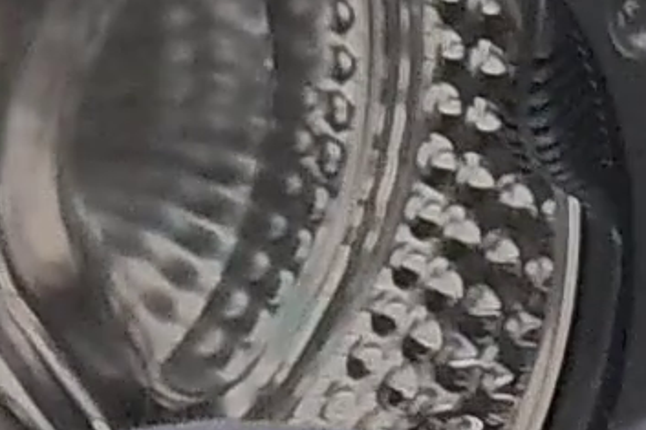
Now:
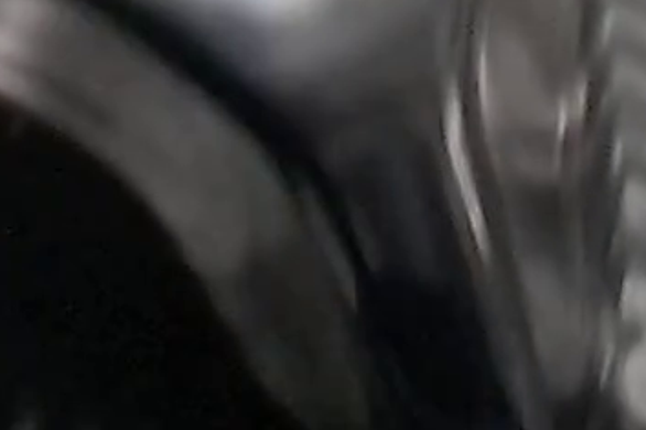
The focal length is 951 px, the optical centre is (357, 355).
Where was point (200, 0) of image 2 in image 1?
out of view
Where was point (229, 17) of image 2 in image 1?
out of view
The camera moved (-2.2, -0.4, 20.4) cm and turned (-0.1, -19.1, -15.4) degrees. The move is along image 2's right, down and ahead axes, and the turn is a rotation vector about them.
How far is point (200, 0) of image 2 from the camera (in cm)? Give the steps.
Same point in image 1: out of view, so can't triangulate
Depth by eye ≈ 18.1 cm
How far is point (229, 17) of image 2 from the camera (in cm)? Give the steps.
Same point in image 1: out of view, so can't triangulate
Depth by eye ≈ 18.4 cm
